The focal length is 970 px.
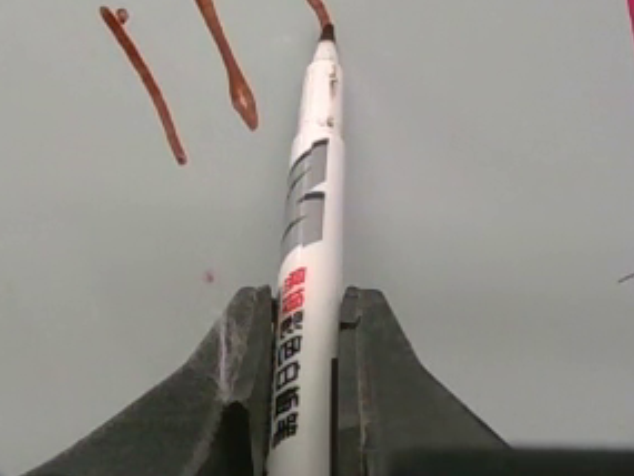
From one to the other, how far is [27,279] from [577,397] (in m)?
0.136

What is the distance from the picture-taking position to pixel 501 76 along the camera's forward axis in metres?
0.200

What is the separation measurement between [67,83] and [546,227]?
0.109m

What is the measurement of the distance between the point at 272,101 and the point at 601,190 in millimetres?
81

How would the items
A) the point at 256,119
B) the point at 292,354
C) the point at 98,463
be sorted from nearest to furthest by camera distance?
the point at 98,463 → the point at 292,354 → the point at 256,119

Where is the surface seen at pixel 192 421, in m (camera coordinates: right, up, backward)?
(-0.012, -0.017, -0.092)

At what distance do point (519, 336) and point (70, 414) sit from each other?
103 mm

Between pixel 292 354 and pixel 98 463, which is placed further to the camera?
pixel 292 354

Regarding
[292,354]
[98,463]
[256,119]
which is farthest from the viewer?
[256,119]

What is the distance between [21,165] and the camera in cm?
18.1

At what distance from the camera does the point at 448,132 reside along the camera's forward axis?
0.662 feet

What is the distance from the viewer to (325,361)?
0.124m

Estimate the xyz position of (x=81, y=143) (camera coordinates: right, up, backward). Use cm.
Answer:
(-4.4, 1.8, -18.2)

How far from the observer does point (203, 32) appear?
18.0 centimetres

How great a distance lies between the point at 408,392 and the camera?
3.87 inches

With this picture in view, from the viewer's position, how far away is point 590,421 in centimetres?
24.8

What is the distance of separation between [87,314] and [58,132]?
0.038 metres

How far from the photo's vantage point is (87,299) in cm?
19.5

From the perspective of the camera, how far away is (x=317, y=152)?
16.7 centimetres

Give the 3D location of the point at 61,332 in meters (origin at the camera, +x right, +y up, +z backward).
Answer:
(-0.051, -0.019, -0.196)
